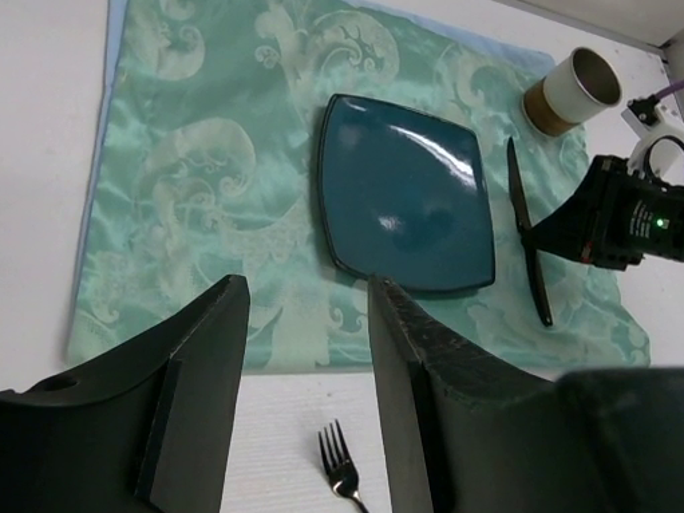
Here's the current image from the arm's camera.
Which vertical rule-of-thirds line is the placemat @ (236, 52) farther from: right or left?
a) right b) left
a
If this image were displayed mirrored, would the part of the placemat @ (236, 52) show up on the right or left half?
a) right b) left
a
